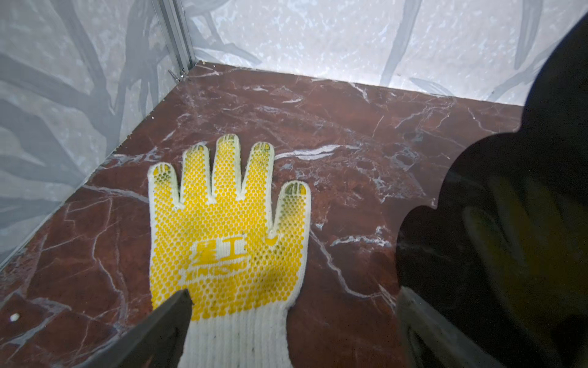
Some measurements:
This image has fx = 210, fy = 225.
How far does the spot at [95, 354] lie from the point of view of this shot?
13 cm
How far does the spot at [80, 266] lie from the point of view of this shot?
16 cm
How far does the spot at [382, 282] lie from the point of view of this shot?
17 cm
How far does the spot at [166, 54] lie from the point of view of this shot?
37 cm
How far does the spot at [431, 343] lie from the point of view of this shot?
7 cm
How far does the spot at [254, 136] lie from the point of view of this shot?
26 cm
